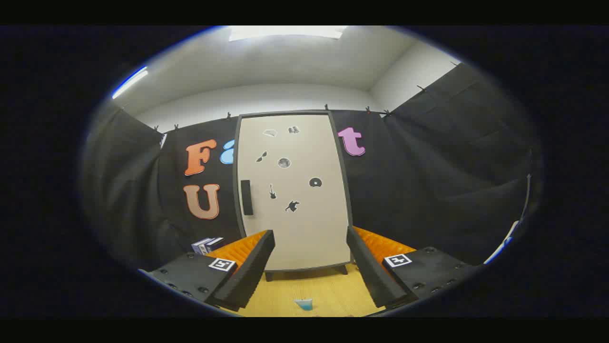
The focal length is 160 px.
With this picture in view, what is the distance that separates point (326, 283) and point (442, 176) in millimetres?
1066

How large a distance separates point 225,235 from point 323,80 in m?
2.849

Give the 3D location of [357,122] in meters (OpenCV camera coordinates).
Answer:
(0.420, -0.548, 1.220)

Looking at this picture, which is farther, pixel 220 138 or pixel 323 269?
pixel 220 138

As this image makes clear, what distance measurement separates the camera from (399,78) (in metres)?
1.622

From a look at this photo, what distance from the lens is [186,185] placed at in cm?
88.8

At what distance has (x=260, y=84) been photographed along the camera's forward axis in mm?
2040

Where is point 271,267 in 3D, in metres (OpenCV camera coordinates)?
(-0.135, 0.378, 0.473)

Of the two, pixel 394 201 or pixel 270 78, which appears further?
pixel 270 78

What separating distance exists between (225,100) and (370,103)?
243.5cm

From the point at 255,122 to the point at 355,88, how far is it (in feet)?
9.004

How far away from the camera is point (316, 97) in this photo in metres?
2.172

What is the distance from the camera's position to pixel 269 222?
0.503 metres

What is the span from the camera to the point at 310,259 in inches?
19.41

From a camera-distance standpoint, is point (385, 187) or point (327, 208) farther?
point (385, 187)

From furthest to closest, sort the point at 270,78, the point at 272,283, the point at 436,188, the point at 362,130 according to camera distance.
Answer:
the point at 270,78 → the point at 362,130 → the point at 436,188 → the point at 272,283

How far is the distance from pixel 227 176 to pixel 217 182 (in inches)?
3.46

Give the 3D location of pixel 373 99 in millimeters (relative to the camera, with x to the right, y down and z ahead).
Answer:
(1227, -1684, 2391)

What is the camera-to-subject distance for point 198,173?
91.9 centimetres

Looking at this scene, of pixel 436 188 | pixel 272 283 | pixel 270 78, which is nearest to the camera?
pixel 272 283

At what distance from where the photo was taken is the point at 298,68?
184.3cm

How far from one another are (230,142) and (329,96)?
1.966 metres

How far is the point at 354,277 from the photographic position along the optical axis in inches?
20.29
